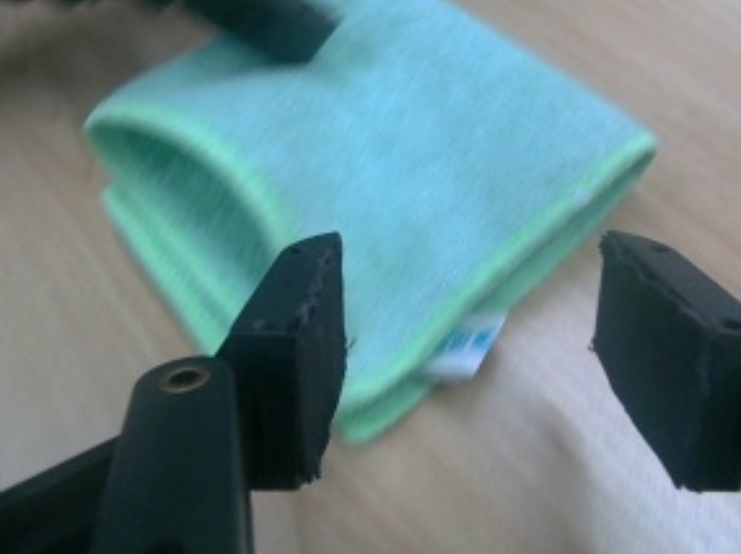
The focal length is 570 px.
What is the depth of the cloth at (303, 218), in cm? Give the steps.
Actual size ≈ 12.8 cm
Edges: (198, 342), (472, 19)
Size in pixels = sqrt((472 - 198)^2 + (342 - 19)^2) = 424 px
Distance from the camera = focal length * actual size / size in pixels = 570 * 12.8 / 424 = 17.2 cm
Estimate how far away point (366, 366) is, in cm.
13.9
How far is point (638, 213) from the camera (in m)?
0.168
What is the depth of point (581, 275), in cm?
16.0
